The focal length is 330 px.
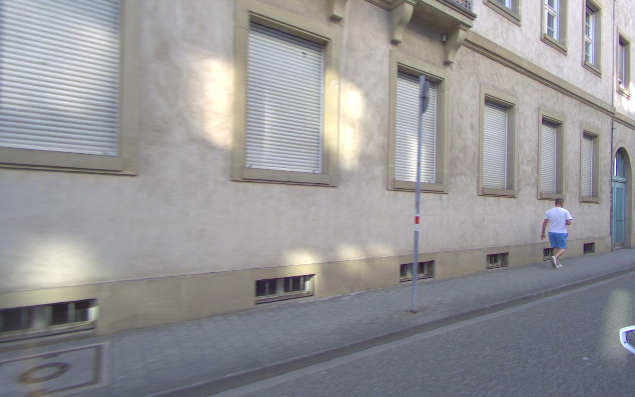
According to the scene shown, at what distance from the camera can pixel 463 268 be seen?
7058mm

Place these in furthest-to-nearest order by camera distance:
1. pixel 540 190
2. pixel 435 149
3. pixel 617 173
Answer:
pixel 617 173 > pixel 540 190 > pixel 435 149

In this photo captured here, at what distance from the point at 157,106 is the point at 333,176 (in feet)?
8.56

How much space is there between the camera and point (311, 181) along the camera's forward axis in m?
4.95

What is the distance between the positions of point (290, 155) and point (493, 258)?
609 centimetres

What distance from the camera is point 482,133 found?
25.3 feet

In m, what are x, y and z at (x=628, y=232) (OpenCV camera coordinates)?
(13.05, 1.27, 13.78)

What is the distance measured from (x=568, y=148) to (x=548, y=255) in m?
4.18

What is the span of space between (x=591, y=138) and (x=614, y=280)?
6.23 meters

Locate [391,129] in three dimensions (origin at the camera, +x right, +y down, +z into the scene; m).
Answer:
(1.27, -1.22, 5.81)

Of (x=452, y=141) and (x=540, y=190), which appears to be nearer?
(x=452, y=141)

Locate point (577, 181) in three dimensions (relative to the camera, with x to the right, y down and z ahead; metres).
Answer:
(8.22, -0.60, 10.40)

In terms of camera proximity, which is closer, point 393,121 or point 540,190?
point 393,121

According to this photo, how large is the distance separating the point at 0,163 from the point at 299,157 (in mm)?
3369

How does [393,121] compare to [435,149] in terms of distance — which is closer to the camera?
[393,121]

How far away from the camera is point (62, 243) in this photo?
3.34 metres

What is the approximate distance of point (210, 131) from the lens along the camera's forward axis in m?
4.15

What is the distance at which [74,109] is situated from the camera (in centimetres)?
353

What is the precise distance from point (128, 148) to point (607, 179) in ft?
50.2

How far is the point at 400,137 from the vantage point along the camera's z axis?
6221mm

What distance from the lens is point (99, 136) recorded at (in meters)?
3.65

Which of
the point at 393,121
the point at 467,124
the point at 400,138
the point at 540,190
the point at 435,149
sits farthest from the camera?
the point at 540,190

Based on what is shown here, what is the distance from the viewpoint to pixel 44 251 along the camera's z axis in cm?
328
